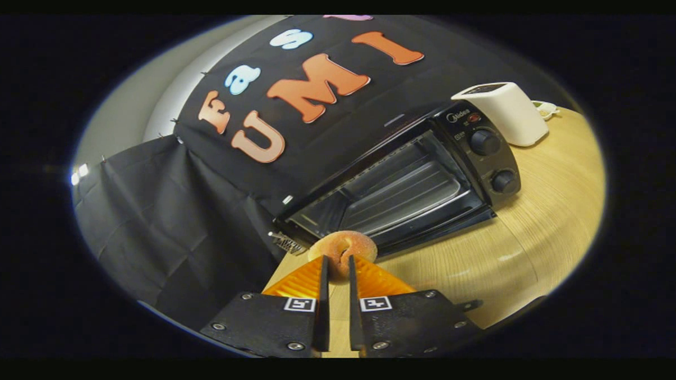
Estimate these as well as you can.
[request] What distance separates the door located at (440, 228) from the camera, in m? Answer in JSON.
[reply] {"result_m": 0.223}
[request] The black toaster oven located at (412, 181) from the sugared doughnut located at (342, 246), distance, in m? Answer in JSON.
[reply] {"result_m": 0.211}
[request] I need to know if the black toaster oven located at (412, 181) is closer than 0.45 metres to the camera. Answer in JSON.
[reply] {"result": true}
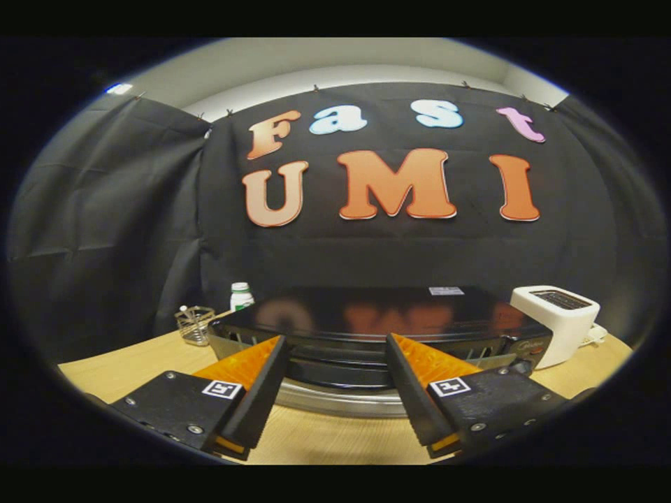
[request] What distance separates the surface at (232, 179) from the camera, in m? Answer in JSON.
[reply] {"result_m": 0.957}
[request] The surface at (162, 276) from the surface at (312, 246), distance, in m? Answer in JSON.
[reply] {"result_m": 0.791}
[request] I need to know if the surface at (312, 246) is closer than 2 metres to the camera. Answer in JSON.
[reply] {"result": true}
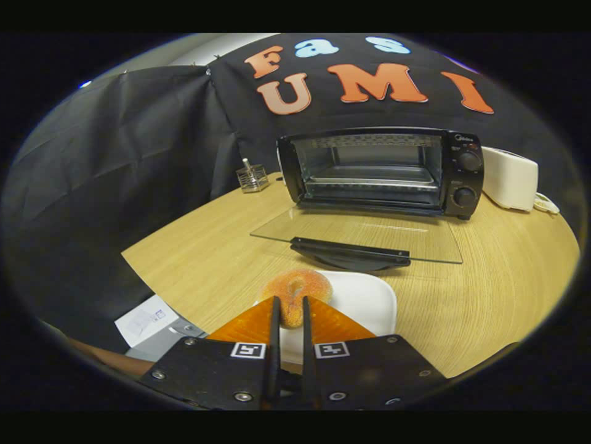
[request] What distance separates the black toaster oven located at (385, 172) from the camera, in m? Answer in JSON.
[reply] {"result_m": 0.380}
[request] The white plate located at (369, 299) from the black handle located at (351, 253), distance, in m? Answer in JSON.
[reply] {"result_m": 0.063}
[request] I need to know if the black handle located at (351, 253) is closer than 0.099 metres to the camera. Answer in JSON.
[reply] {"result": false}
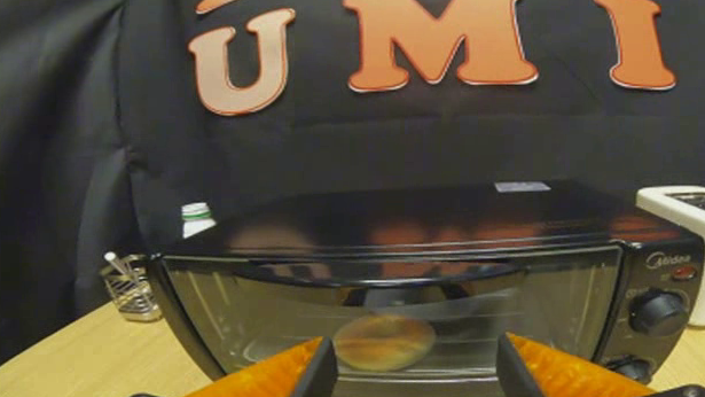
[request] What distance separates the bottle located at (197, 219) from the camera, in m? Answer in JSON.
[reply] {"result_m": 0.509}
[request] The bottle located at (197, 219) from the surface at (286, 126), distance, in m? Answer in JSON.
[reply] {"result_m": 0.430}
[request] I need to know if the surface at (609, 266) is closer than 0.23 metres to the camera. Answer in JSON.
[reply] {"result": true}
